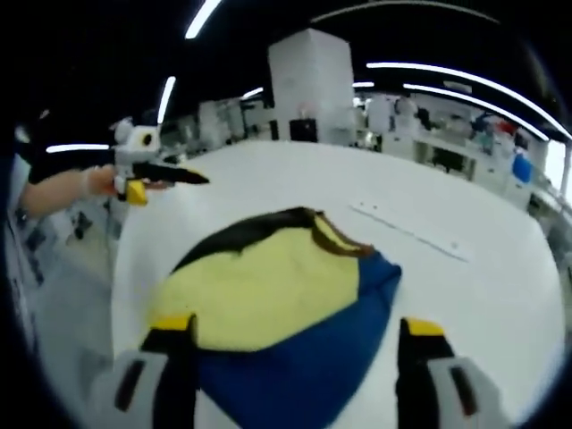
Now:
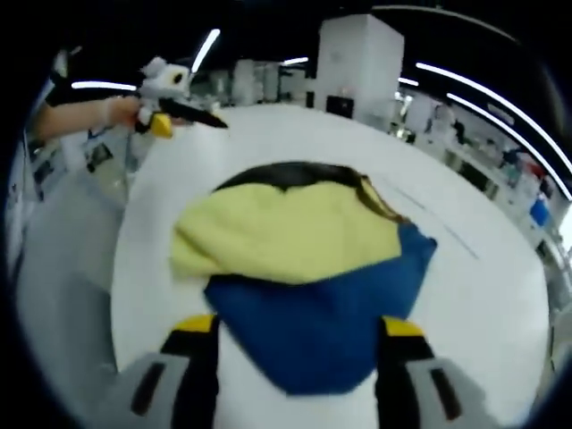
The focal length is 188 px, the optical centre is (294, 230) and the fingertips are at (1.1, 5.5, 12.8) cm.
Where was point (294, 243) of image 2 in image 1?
[248, 309]
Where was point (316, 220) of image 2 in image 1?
[270, 278]
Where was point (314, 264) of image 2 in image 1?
[270, 328]
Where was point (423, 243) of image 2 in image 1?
[384, 277]
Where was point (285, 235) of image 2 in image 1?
[239, 303]
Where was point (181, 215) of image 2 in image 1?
[154, 293]
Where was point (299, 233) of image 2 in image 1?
[253, 297]
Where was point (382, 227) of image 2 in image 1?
[341, 267]
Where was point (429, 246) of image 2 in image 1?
[391, 278]
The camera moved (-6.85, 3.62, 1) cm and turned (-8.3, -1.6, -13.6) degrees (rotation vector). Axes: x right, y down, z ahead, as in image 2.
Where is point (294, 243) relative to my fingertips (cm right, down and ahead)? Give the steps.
Match in image 1: (248, 309)
Lens distortion: too large to triangulate
Depth by eye ~ 21.6 cm
Right of the camera = (x - centre x) * depth / focal length = (294 - 294) * 21.6 / 188 = 0.0 cm
Down from the camera = (y - centre y) * depth / focal length = (243 - 230) * 21.6 / 188 = 1.5 cm
From the fingertips = (right, down, depth) - fingertips = (0.0, 1.5, 21.6) - (1.1, 5.5, 12.8) = (-1.1, -4.0, 8.8) cm
Between the fingers? no
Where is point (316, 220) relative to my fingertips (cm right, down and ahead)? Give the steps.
Match in image 1: (270, 278)
Lens distortion: small
With the camera's turn undone = (270, 278) rotated by (8.3, 1.6, 13.6) degrees = (269, 244)
Parallax in x = 269 - 316 = -47 px
Pixels from centre = 269 - 294 = -25 px
Depth = (focal length * move right - pixels from centre * move ahead) / parallax = (188 * (-6.85) - (-25) * 1) / (-47) = (-1287.8 - (-25)) / (-47) = -1262.8 / (-47) = 26.9 cm
Right of the camera = (x - centre x) * depth / focal length = (316 - 294) * 26.9 / 188 = 3.1 cm
Down from the camera = (y - centre y) * depth / focal length = (220 - 230) * 26.9 / 188 = -1.4 cm
From the fingertips = (right, down, depth) - fingertips = (3.1, -1.4, 26.9) - (1.1, 5.5, 12.8) = (2.0, -6.9, 14.1) cm
Between the fingers? no
